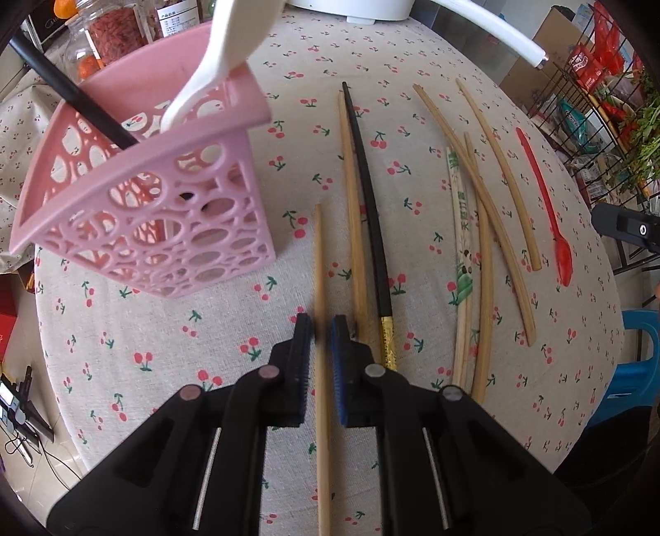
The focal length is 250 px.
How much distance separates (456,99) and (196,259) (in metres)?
0.286

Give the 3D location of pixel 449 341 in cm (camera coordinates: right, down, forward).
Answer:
(7.6, 4.8, 12.9)

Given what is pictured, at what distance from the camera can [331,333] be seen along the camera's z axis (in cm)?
12.0

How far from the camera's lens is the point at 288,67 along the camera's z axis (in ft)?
0.623

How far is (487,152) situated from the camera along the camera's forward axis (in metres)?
0.182

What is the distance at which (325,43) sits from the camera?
21.2 cm

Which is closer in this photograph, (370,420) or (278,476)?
(370,420)

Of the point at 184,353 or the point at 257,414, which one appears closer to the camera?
the point at 257,414

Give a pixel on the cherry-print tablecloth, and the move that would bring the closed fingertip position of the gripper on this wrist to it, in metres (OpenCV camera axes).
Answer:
[123,350], offset (-0.116, 0.019, -0.020)

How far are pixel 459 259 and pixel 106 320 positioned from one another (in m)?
0.226

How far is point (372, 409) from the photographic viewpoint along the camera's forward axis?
66 millimetres

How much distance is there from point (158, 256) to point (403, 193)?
0.144 metres

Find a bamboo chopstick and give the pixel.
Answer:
(321, 371)

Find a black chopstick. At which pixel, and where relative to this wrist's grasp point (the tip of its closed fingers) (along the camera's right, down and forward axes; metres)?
(367, 198), offset (0.029, -0.071, 0.018)

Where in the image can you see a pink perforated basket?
[164, 231]

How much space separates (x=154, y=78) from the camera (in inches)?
2.60

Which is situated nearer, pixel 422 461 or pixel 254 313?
pixel 422 461

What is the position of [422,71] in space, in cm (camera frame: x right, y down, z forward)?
(11.9, -21.4, 21.4)

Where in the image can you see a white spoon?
(214, 62)

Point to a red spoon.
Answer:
[564, 259]

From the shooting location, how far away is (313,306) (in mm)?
130

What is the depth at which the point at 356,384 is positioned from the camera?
0.240 ft

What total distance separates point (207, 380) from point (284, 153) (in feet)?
0.478
